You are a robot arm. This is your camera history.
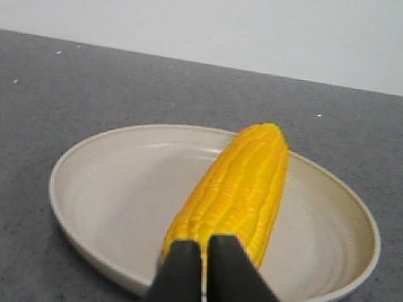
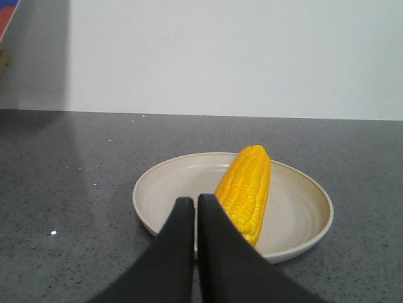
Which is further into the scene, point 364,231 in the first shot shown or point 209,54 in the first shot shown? Point 209,54 in the first shot shown
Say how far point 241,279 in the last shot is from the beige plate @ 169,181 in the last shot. ~32 cm
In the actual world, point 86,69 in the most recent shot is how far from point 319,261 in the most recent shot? ~54 cm
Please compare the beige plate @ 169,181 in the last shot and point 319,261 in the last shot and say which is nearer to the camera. Point 319,261 in the last shot
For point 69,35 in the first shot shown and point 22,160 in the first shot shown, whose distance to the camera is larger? Point 69,35 in the first shot shown
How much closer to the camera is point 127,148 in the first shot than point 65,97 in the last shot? 27 cm
